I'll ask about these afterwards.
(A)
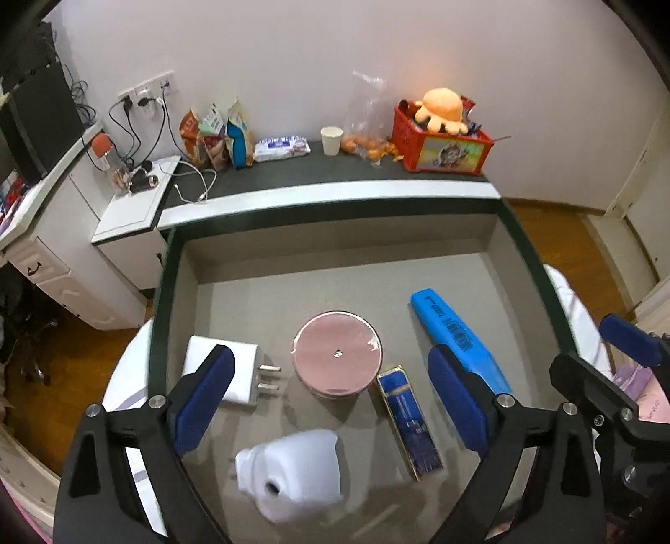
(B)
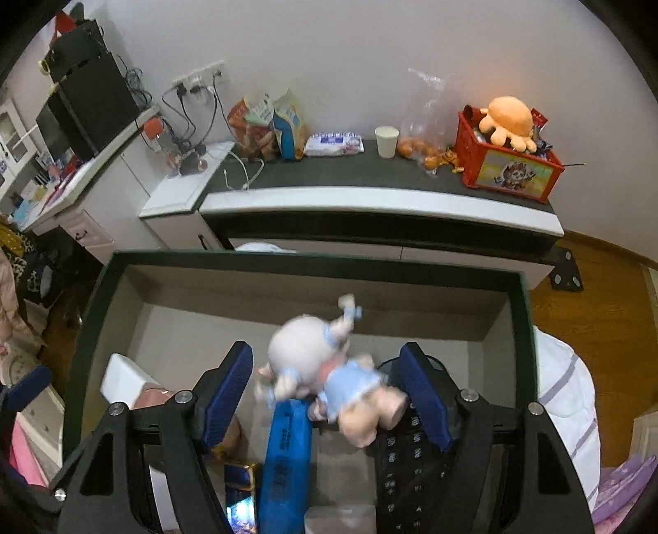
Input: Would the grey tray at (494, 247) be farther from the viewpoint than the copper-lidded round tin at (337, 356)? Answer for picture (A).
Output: yes
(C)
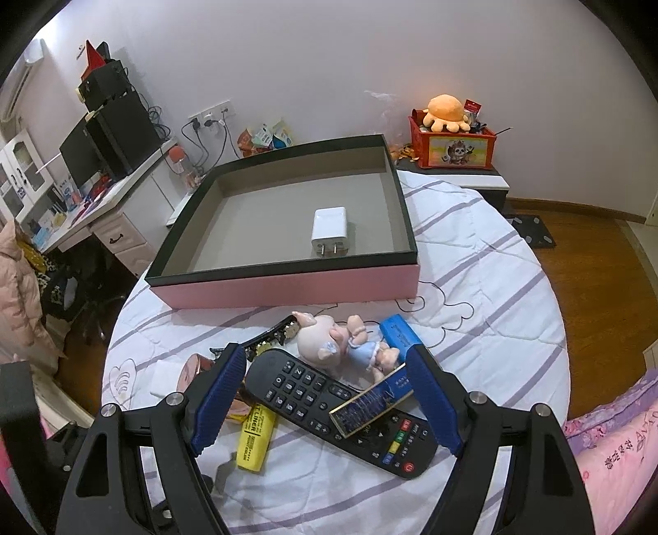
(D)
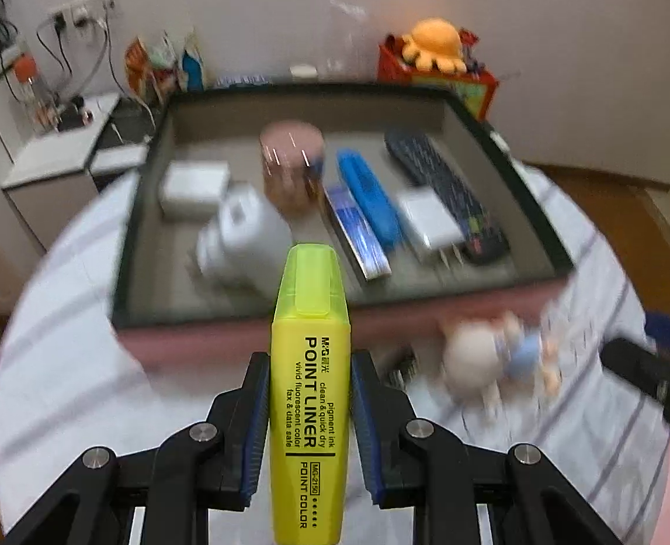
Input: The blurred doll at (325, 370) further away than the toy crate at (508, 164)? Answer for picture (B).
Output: no
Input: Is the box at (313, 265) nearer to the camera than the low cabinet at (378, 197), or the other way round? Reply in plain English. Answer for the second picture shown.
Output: It's the box.
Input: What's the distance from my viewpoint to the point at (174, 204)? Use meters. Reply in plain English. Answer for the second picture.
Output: Roughly 0.729 m.
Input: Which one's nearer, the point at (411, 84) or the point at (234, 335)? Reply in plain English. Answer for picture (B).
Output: the point at (234, 335)
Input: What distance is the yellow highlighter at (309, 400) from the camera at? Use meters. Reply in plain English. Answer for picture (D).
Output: I'd estimate 0.101 m.
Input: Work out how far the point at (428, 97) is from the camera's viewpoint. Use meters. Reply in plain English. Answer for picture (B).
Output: Around 0.521 m.
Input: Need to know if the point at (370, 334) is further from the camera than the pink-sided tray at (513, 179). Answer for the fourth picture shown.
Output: no
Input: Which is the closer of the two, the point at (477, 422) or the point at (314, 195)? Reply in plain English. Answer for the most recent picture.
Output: The point at (477, 422) is in front.
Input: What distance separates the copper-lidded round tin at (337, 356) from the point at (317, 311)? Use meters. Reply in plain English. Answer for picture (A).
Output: Looks like 0.071 m.
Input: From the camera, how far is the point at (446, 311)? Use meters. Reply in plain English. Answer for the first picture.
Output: It's 0.169 m away.
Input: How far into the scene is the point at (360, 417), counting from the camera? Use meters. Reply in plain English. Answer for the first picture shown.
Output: Close to 0.152 m.
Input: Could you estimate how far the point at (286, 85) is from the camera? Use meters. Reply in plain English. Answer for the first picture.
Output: That's 0.684 m.
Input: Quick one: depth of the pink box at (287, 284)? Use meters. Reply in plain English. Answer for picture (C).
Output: Somewhere near 0.217 m.
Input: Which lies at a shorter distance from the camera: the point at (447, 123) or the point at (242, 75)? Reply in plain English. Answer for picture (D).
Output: The point at (447, 123) is closest.
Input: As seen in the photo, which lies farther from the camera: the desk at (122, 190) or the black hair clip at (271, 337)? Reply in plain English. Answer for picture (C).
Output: The farther one is the desk.
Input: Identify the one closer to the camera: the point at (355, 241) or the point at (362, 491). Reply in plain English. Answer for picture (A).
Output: The point at (362, 491), it seems.
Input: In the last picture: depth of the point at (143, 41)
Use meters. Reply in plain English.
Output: Estimated at 0.791 m.
